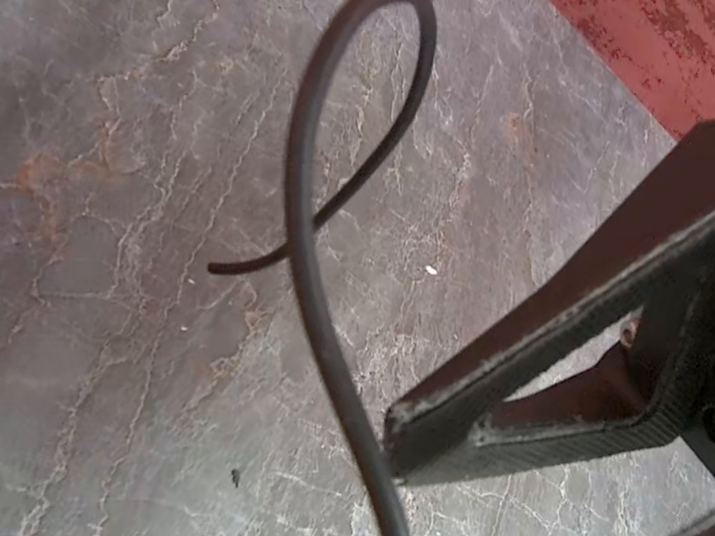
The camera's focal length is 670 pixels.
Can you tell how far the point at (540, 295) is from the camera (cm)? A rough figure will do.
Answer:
around 11 centimetres
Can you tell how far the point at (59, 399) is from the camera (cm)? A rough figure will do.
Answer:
around 23 centimetres
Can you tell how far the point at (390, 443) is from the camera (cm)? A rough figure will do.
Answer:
around 11 centimetres
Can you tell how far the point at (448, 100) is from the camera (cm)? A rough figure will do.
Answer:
around 39 centimetres
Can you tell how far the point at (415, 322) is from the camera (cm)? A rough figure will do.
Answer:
around 31 centimetres
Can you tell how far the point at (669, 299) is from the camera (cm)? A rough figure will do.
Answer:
around 12 centimetres
